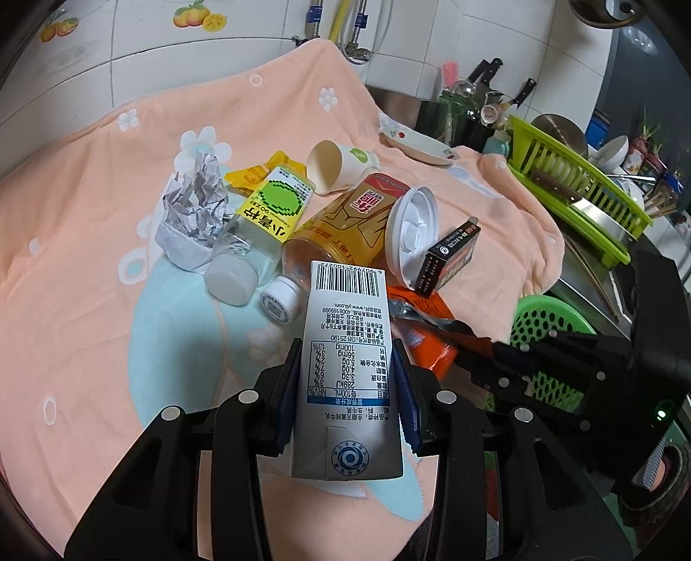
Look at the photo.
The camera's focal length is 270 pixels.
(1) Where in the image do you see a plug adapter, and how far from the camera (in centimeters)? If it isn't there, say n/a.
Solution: n/a
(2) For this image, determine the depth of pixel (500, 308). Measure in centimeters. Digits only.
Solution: 24.9
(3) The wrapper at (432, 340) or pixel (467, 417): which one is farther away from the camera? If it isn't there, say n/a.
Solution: wrapper at (432, 340)
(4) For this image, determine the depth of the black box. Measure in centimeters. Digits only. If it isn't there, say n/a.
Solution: 21.4
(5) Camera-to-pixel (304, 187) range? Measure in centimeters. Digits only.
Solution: 26.7
